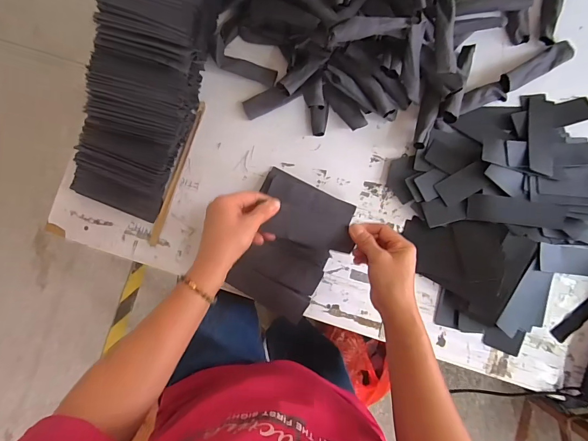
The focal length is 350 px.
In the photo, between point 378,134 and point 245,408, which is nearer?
point 245,408

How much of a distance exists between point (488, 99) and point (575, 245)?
292 millimetres

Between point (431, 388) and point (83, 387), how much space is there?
1.200ft

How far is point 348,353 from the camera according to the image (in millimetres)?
1185

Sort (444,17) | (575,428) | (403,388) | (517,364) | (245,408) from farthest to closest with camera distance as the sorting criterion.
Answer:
(575,428), (517,364), (444,17), (403,388), (245,408)

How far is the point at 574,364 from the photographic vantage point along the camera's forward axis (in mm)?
629

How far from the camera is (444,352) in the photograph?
2.046 ft

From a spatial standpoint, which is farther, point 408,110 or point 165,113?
point 408,110

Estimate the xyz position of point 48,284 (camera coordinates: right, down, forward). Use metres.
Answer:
(-0.986, 0.256, 1.390)

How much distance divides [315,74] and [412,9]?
172mm

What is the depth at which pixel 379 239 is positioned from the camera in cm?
49.1

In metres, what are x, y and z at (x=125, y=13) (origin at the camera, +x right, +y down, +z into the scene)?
(-0.255, -0.315, 0.518)

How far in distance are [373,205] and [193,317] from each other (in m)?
0.374

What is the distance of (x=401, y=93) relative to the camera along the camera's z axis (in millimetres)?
616

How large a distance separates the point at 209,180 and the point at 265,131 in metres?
0.135

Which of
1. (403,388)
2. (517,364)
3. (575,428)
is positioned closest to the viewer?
(403,388)

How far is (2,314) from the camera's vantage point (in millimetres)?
1359

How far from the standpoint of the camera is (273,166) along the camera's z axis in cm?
62.9

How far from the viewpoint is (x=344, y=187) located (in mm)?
635

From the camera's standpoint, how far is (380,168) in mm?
635

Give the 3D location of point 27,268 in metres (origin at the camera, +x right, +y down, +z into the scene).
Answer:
(-1.087, 0.192, 1.407)

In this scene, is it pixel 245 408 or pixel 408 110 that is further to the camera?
pixel 408 110
